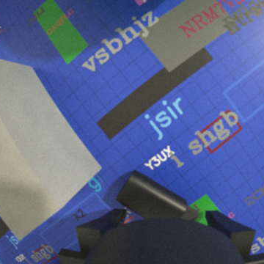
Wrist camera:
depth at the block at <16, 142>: 77 mm
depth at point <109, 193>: 132 mm
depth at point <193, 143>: 119 mm
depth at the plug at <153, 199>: 111 mm
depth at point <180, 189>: 124 mm
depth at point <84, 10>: 119 mm
